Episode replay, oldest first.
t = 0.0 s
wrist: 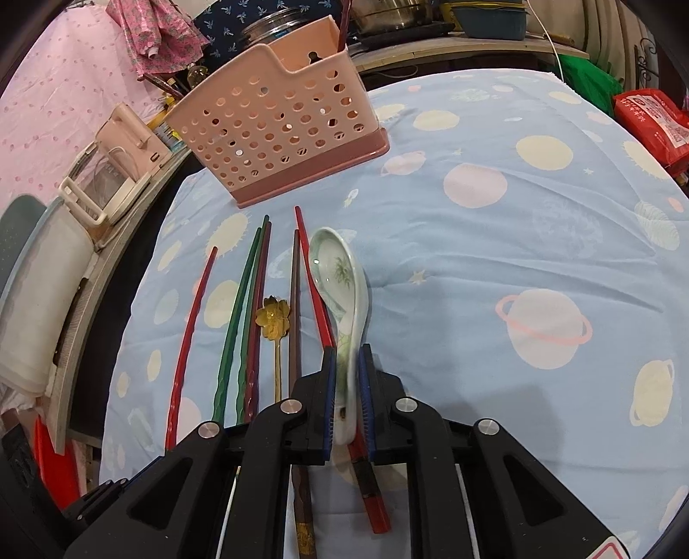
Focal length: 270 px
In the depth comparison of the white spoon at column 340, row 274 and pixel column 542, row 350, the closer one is pixel column 542, row 350.
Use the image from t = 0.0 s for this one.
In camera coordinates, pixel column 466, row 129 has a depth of 20cm.
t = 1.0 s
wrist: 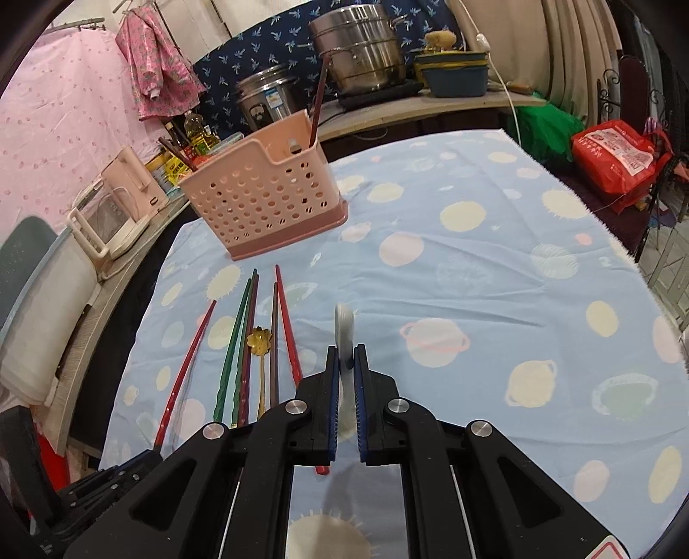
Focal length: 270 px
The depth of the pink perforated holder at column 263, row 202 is 30cm.
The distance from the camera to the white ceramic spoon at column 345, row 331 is 11cm.
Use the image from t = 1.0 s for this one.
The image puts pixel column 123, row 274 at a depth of 42cm.
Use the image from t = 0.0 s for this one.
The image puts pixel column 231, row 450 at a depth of 6cm.
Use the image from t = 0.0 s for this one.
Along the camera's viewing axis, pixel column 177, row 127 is 19cm out.
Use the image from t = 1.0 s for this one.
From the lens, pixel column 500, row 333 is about 17cm away.
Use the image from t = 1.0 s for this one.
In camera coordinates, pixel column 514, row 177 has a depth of 28cm.
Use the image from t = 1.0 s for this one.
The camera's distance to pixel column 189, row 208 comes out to 70cm.
